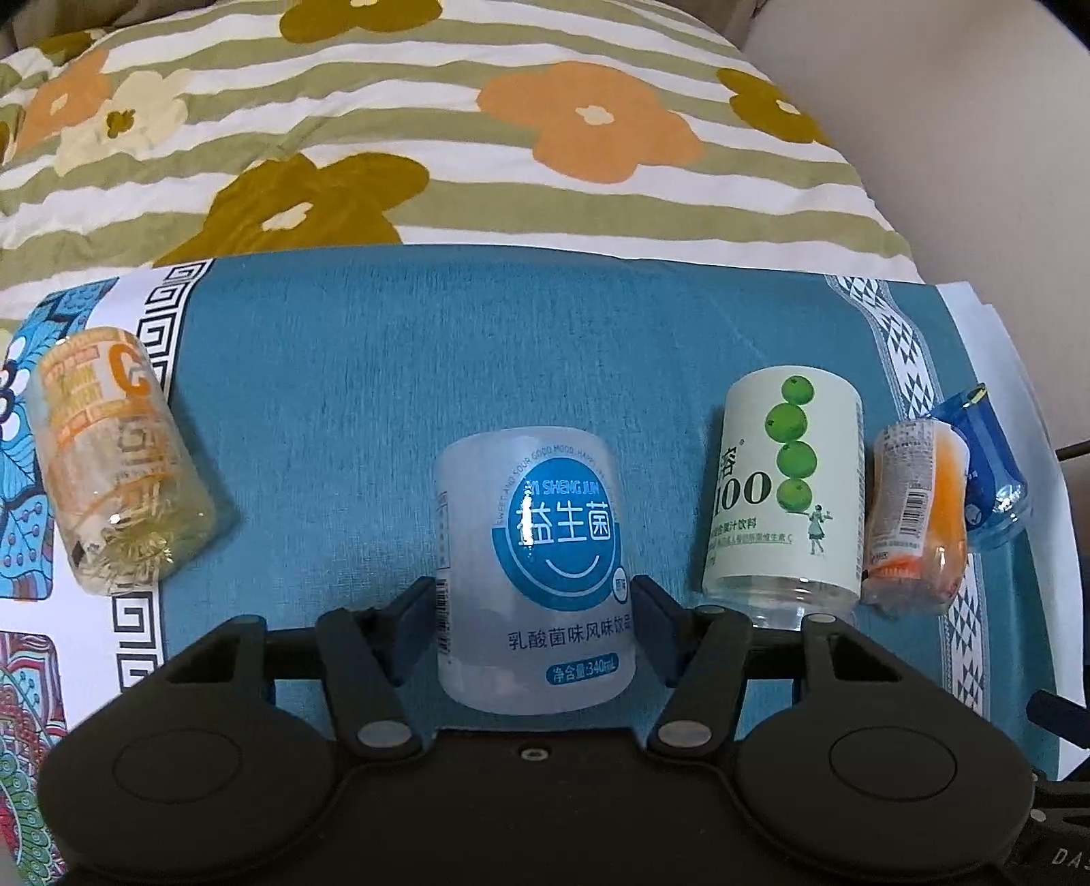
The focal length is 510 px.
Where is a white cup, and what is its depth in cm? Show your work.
Pixel: (531, 583)
Edge pixels: (529, 428), (538, 713)
Size in the image = sqrt((538 - 529)^2 + (713 - 428)^2) = 285 px
Actual size: about 7.3 cm
Depth = focal length * actual size / size in the image = 510 * 7.3 / 285 = 13.1 cm
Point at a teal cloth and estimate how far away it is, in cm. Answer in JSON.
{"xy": [327, 373], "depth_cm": 19.4}
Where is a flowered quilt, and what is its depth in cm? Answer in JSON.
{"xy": [232, 127], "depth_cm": 44.2}
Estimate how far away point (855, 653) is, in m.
0.08
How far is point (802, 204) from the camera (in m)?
0.54
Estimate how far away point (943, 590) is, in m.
0.17
